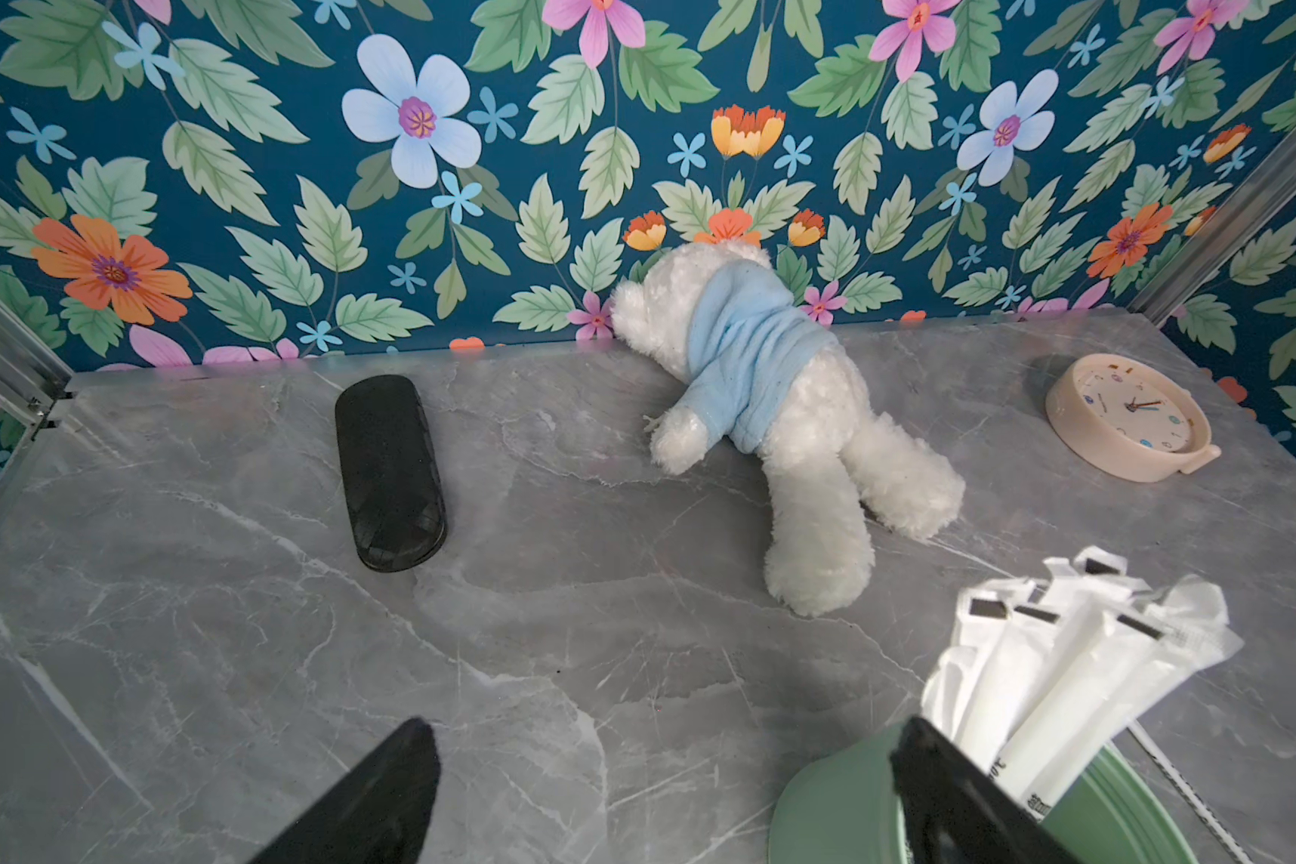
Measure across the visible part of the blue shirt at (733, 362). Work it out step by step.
Actual span: about 11.4 cm
Opposite edges: (696, 412), (789, 291)
Span in pixels = sqrt((789 - 696)^2 + (412 - 291)^2) = 153 px
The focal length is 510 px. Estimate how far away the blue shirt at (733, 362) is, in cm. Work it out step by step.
Depth = focal length * actual span / span in pixels = 510 * 11.4 / 153 = 38.0 cm
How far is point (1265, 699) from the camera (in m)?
0.366
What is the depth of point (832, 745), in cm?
32.0
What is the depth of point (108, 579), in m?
0.334
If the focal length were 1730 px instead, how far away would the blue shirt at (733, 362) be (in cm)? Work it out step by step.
Depth = focal length * actual span / span in pixels = 1730 * 11.4 / 153 = 128.9 cm
